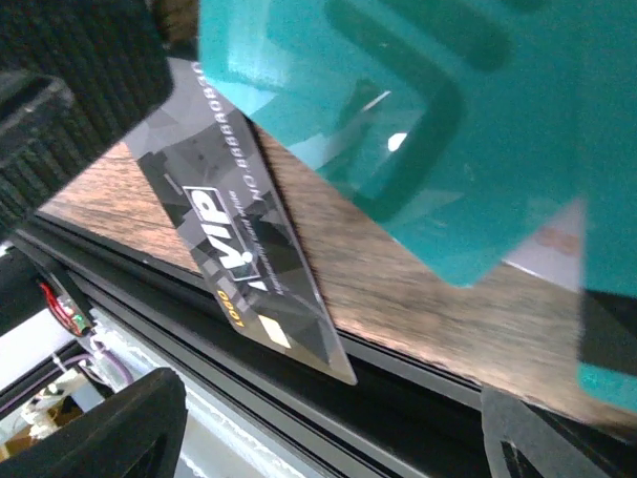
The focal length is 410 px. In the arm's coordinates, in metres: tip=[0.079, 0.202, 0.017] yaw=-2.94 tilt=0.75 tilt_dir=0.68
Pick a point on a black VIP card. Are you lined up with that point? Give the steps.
Black VIP card: pixel (240, 266)
Where the gripper would land if lowered straight down: (357, 366)
Error right in the image ~ -0.037 m
Error up in the image ~ 0.013 m
Image right, in the arm's axes = (cos(yaw), sin(yaw)) = (cos(-2.94), sin(-2.94)) = (-0.980, -0.200)
Image up, in the arm's axes = (-sin(yaw), cos(yaw)) = (0.200, -0.980)
Move = error right * image right + error up * image up = -0.037 * (-0.980, -0.200) + 0.013 * (0.200, -0.980) = (0.039, -0.005) m
Goal = tip + move = (0.079, 0.202) + (0.039, -0.005) = (0.118, 0.197) m
Length of the move = sqrt(0.039**2 + (-0.005)**2) = 0.039 m
Lined up (within 0.02 m)? 0.039 >= 0.02, so no
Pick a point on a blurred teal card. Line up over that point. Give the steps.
Blurred teal card: pixel (434, 107)
Where the gripper would land if lowered straight down: (357, 366)
Error right in the image ~ 0.010 m
Error up in the image ~ 0.070 m
Image right, in the arm's axes = (cos(yaw), sin(yaw)) = (cos(-2.94), sin(-2.94)) = (-0.980, -0.200)
Image up, in the arm's axes = (-sin(yaw), cos(yaw)) = (0.200, -0.980)
Move = error right * image right + error up * image up = 0.010 * (-0.980, -0.200) + 0.070 * (0.200, -0.980) = (0.004, -0.071) m
Goal = tip + move = (0.079, 0.202) + (0.004, -0.071) = (0.083, 0.131) m
Length of the move = sqrt(0.004**2 + (-0.071)**2) = 0.071 m
Lined up before moving (within 0.02 m)? 0.071 >= 0.02, so no
